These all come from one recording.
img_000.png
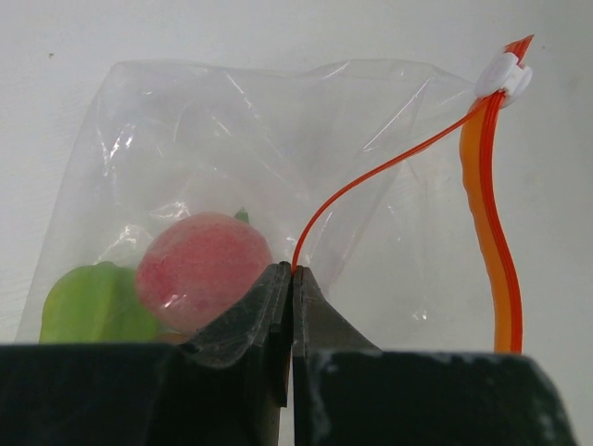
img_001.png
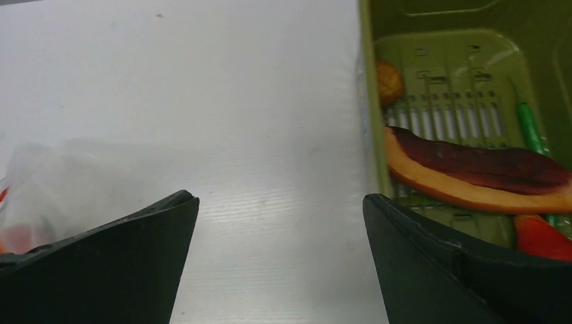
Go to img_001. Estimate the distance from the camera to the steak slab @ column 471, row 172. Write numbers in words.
Thirty-five centimetres

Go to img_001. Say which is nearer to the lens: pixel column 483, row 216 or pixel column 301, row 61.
Pixel column 483, row 216

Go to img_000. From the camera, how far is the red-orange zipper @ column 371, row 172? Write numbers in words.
Thirty centimetres

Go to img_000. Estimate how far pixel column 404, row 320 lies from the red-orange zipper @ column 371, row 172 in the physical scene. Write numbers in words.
Eleven centimetres

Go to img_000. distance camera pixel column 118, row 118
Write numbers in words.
Twenty-seven centimetres

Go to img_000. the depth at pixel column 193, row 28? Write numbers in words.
Twenty-nine centimetres

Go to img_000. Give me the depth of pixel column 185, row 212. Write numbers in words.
Twenty-seven centimetres

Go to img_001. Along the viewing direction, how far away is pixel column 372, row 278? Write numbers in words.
Thirty-nine centimetres

